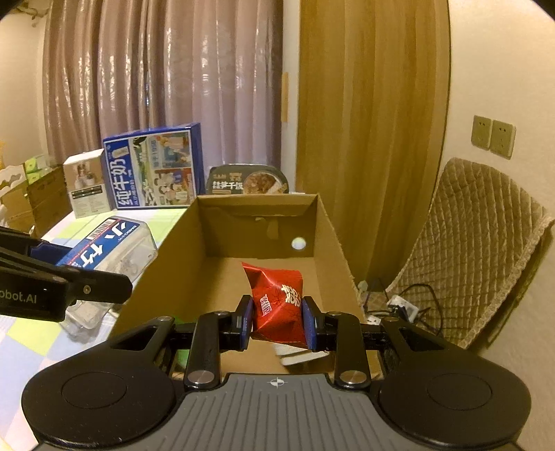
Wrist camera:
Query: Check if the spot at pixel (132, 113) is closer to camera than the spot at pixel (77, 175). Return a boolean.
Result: False
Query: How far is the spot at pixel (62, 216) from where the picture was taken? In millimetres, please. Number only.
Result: 1150
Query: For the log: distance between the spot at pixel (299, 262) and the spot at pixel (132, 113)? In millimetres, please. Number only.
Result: 1514
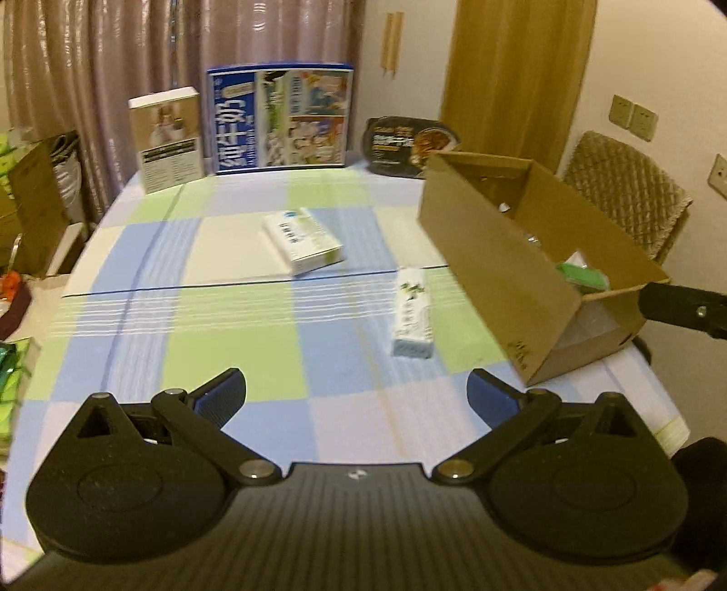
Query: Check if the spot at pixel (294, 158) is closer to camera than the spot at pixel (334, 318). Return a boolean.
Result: False
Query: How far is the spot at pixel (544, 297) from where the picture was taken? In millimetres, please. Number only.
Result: 288
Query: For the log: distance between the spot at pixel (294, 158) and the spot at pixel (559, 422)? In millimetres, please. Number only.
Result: 684
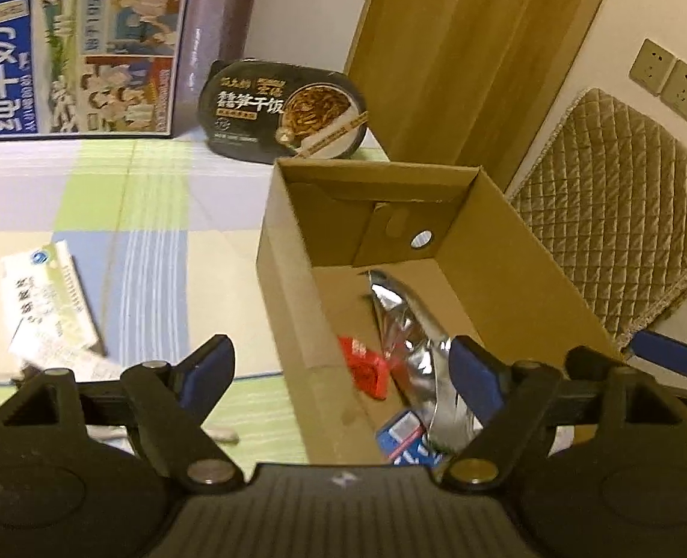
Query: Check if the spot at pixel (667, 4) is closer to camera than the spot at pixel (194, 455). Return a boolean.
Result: False
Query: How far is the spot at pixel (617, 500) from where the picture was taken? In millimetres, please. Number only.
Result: 48
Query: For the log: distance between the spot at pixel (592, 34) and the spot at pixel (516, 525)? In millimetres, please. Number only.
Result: 1002
